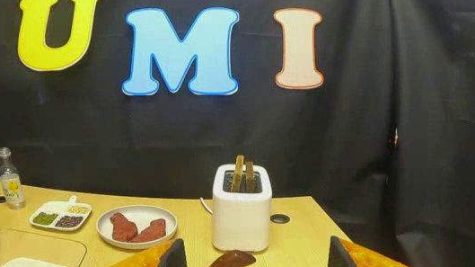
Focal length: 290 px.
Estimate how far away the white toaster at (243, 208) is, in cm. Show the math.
Actual size ≈ 12.0 cm
Opposite edges: (213, 207), (270, 209)
Size in the image = sqrt((270 - 213)^2 + (209 - 207)^2) = 57 px
Depth = focal length * actual size / size in the image = 290 * 12.0 / 57 = 61.1 cm
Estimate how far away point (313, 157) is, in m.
0.998
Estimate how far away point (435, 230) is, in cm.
77.8
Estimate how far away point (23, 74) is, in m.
0.714
